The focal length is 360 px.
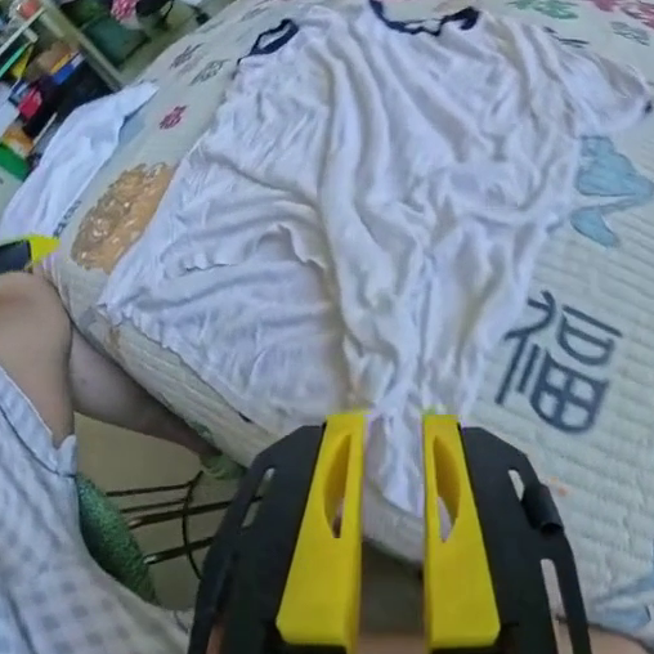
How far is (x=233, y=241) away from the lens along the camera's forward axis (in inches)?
12.72

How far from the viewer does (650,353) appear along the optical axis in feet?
0.575

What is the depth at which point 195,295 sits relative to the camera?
31.7 cm

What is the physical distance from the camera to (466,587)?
0.052 meters

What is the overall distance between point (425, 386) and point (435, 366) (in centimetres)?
1.5

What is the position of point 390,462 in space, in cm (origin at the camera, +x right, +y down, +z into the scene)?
(3.9, 8.4, 21.2)

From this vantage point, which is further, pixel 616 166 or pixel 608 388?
pixel 616 166

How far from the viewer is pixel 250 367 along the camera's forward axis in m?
0.272

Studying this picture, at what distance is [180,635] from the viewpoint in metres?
0.165

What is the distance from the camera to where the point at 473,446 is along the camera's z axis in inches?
3.51

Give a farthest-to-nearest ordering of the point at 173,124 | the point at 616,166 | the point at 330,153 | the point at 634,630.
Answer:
the point at 173,124, the point at 330,153, the point at 616,166, the point at 634,630

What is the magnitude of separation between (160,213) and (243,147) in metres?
0.113

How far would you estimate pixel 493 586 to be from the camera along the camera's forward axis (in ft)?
0.167

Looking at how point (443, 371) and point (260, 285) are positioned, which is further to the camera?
point (260, 285)

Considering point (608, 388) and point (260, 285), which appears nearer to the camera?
point (608, 388)

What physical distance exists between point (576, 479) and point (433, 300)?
0.148 meters

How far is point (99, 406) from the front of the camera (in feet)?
1.630

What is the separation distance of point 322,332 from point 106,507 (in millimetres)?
266

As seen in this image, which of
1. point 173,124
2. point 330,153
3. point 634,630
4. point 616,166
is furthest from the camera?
point 173,124

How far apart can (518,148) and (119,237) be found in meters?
0.422

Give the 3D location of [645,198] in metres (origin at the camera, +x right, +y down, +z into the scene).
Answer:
(0.242, -0.122, 0.215)

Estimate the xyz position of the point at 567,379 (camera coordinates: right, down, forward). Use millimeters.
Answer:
(147, 26, 190)

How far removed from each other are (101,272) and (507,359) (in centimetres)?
43.1
